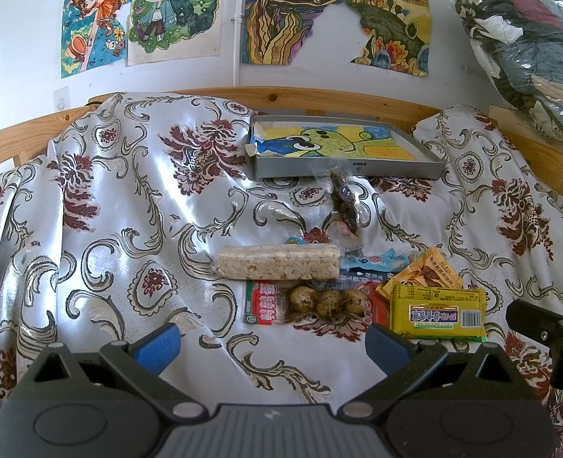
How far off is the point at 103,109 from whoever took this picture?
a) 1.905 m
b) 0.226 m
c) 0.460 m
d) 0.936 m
c

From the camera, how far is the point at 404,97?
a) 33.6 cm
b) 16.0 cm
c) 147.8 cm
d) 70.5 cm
d

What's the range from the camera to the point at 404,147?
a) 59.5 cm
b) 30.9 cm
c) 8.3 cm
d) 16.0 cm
a

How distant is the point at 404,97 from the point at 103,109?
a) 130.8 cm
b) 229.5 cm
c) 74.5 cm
c

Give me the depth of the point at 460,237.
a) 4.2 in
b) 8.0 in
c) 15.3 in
c

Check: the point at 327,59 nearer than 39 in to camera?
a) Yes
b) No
a

